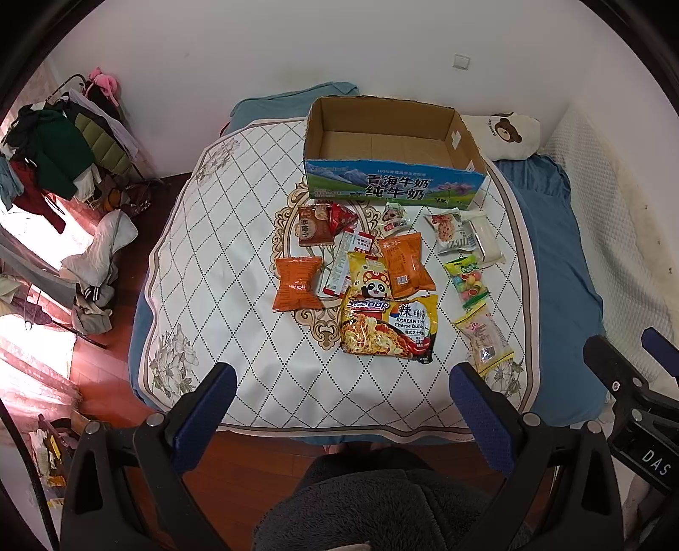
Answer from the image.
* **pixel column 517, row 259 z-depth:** 23.0 in
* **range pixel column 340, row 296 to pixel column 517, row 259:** 19.5 in
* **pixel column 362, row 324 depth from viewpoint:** 21.9 in
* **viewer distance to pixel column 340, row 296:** 24.0 in
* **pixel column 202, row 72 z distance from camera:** 39.3 in
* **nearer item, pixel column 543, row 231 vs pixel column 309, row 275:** Pixel column 309, row 275
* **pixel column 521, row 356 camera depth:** 20.9 in
